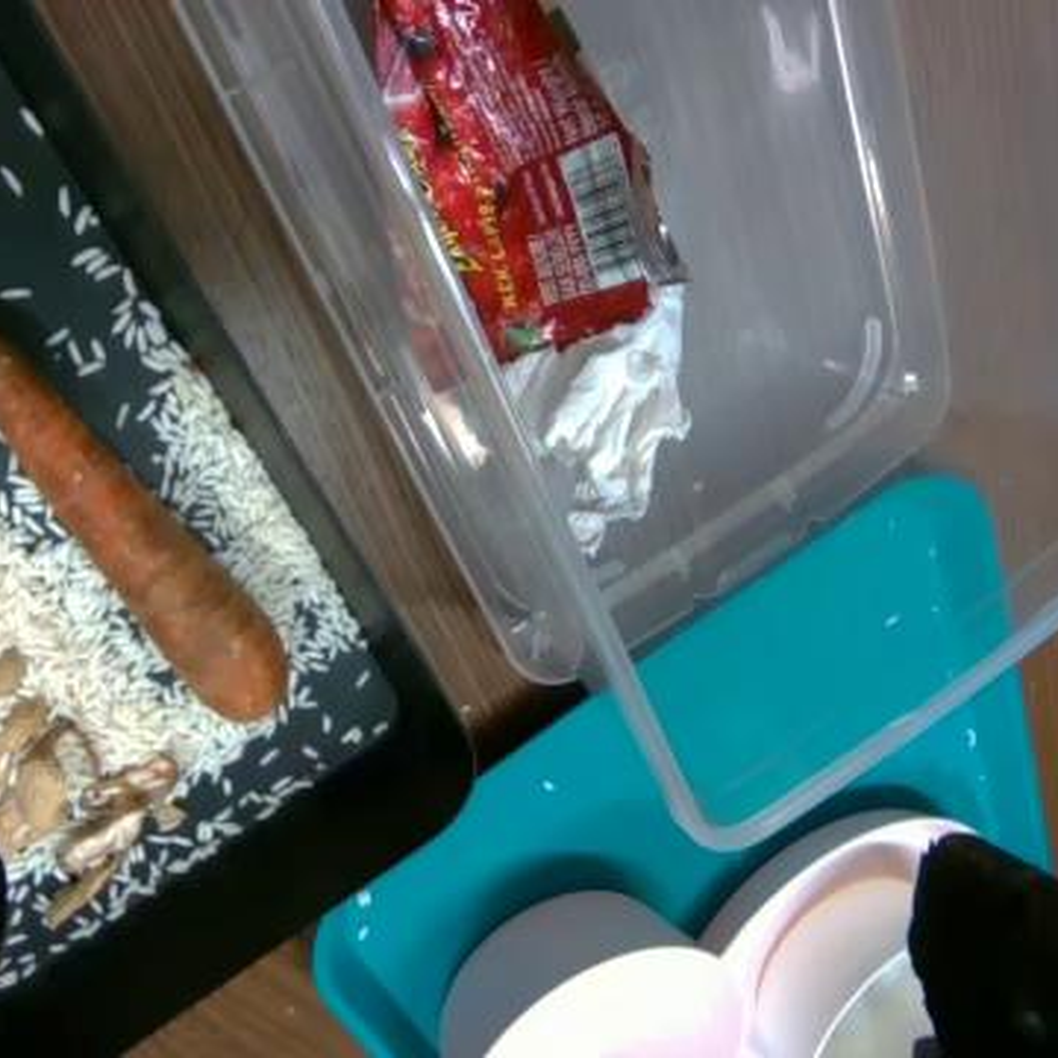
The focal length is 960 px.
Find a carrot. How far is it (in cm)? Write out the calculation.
Position in the image: (195, 606)
Edge pixels: (81, 539), (144, 486)
Apparent size = √((144 - 81)² + (539 - 486)²) = 82 px
Actual size ≈ 2.0 cm
Depth = focal length · actual size / apparent size = 960 · 2.0 / 82 = 23.4 cm
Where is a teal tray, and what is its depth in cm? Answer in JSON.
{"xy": [565, 827], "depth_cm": 35.5}
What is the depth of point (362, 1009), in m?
0.332
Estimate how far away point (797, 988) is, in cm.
39.5
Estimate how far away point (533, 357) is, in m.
0.239
